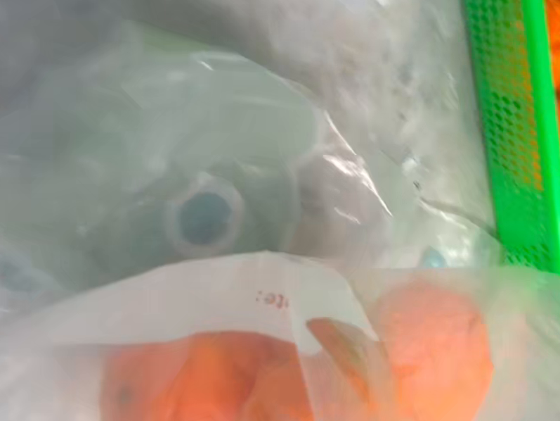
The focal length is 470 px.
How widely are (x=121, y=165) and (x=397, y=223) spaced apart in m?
0.178

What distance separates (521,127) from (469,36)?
87 millimetres

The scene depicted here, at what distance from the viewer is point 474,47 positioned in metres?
0.339

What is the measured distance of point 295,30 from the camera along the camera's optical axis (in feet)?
0.995

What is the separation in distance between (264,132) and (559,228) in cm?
20.2

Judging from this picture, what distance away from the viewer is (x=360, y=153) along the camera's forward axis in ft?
1.069

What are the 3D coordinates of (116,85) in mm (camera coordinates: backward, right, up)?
(-274, -78, 59)

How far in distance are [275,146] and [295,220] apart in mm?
46

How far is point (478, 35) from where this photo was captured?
33.0cm

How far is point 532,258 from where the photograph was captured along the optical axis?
1.080ft

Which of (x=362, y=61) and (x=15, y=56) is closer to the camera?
(x=15, y=56)

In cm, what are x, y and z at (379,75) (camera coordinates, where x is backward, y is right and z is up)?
(-32.6, 7.0, 8.8)

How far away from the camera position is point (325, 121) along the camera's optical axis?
31.5 cm

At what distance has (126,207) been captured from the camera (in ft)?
0.924

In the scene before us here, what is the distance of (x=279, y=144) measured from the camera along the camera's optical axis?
0.999 feet

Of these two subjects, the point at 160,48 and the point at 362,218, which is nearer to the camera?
the point at 160,48

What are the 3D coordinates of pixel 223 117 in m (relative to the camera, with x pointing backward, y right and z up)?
(-0.290, -0.029, 0.049)

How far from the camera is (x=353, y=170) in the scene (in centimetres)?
32.4

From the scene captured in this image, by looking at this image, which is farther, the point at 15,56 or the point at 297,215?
the point at 297,215

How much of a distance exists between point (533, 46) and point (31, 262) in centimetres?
29.4

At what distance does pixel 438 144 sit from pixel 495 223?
0.089m
